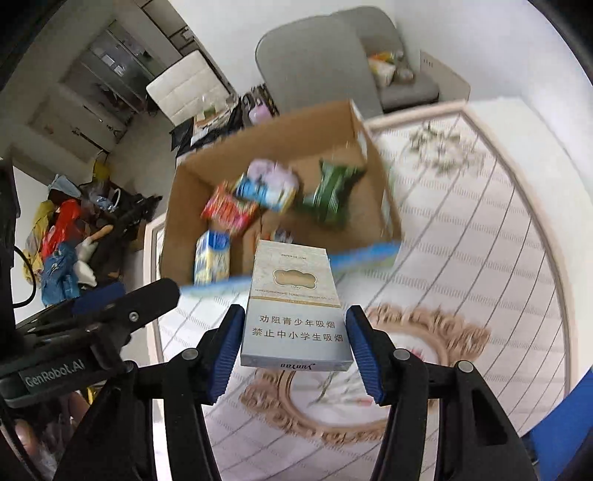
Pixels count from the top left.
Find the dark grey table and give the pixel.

dark grey table not visible

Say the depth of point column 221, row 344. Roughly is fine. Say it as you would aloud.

eight centimetres

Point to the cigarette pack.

column 295, row 311

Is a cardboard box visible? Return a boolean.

true

